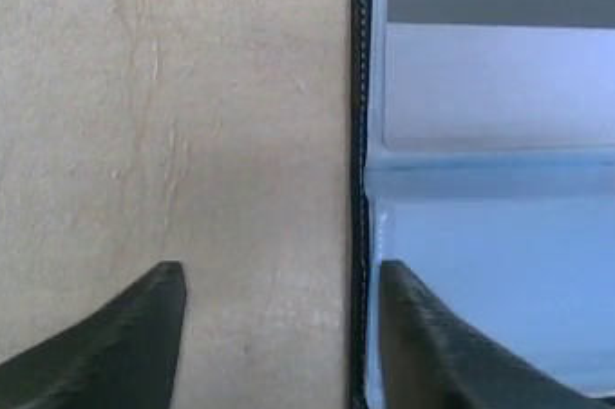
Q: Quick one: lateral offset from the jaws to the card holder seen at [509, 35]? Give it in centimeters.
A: right by 6.4 cm
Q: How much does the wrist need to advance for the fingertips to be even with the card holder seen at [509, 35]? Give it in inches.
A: 3.2 in
